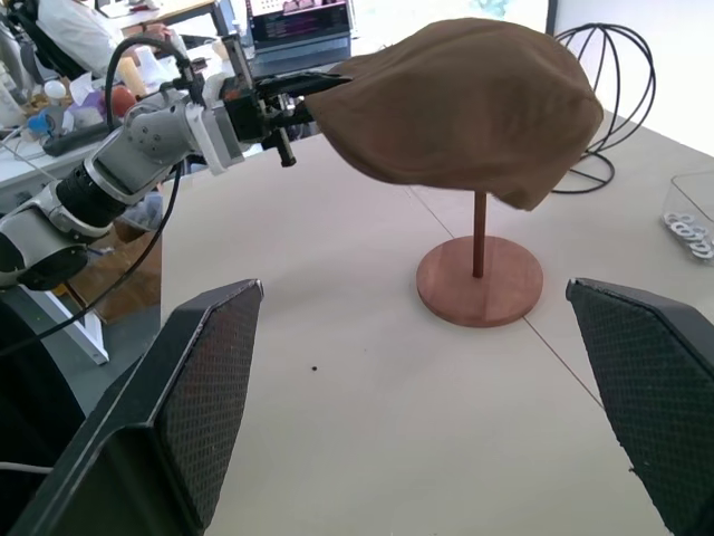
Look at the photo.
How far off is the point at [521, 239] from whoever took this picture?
0.541 meters
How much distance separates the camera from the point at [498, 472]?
0.342 meters
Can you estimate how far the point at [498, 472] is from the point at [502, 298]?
0.181 meters
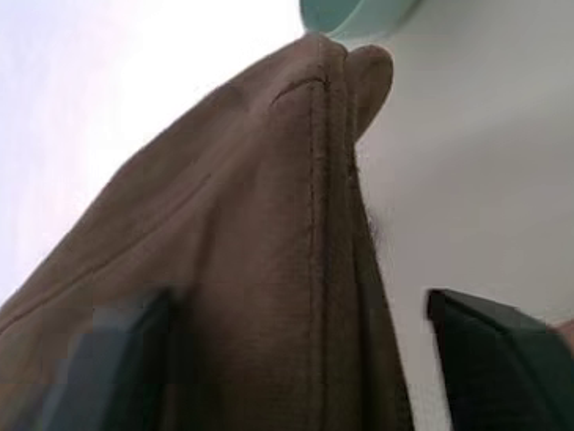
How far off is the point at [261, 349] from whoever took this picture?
0.086 meters
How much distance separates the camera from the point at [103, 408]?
0.066 meters
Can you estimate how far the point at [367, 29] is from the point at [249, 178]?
0.401 meters
